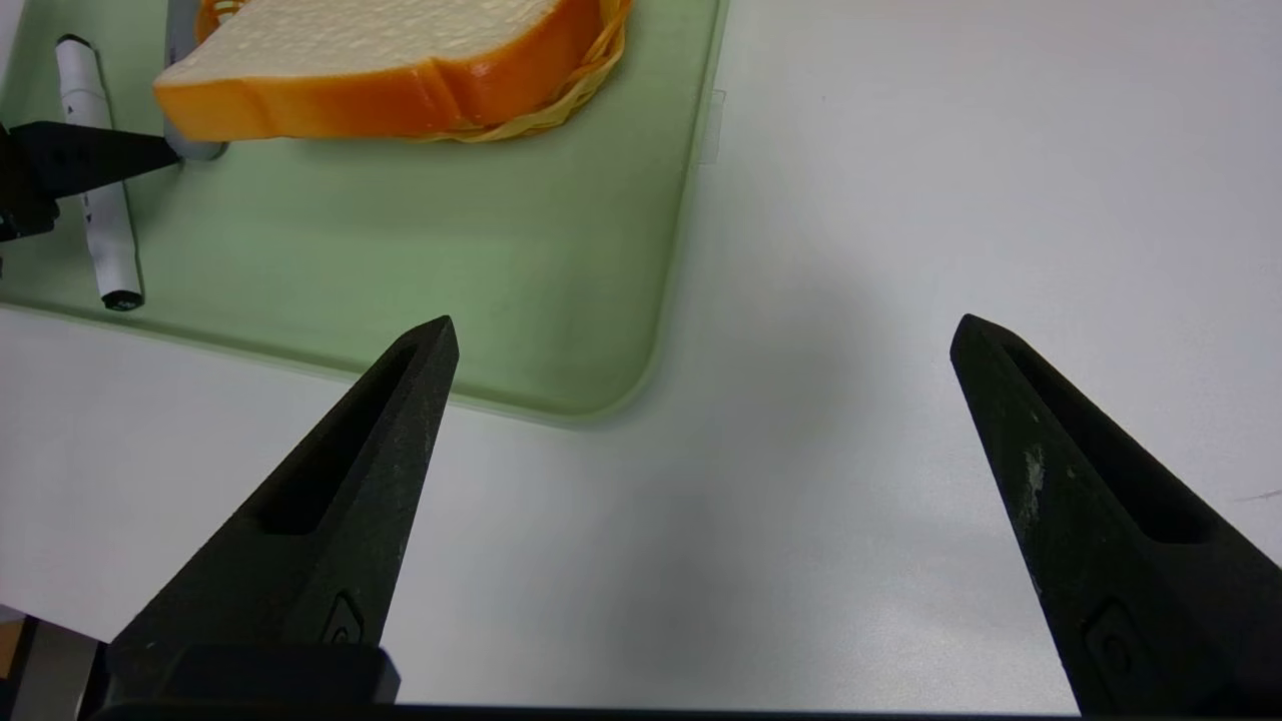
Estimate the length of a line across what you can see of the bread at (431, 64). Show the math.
Physical span ≈ 13.7 cm
Edge pixels: (163, 72), (580, 61)
Apparent span = √((580 - 163)² + (72 - 61)²) = 417 px
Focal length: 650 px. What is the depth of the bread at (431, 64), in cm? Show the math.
Depth = focal length · physical span / apparent span = 650 · 13.7 / 417 = 21.4 cm
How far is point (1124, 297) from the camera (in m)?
0.21
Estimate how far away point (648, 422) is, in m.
0.25
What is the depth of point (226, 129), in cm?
21.4
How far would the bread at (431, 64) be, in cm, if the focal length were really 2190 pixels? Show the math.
Depth = focal length · physical span / apparent span = 2190 · 13.7 / 417 = 71.9 cm
